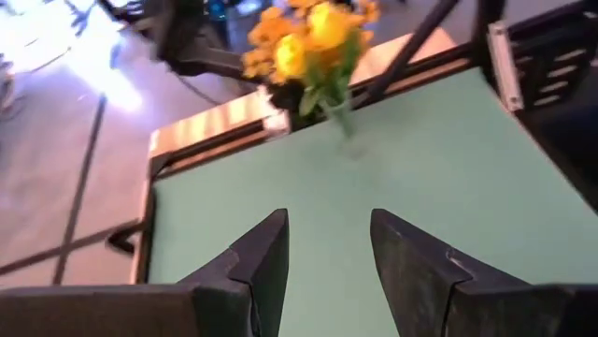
What distance is the yellow tulip at (290, 56) from the robot's fingertips?
A: 13.3 centimeters
B: 27.0 centimeters
C: 112.1 centimeters
D: 55.0 centimeters
Answer:
B
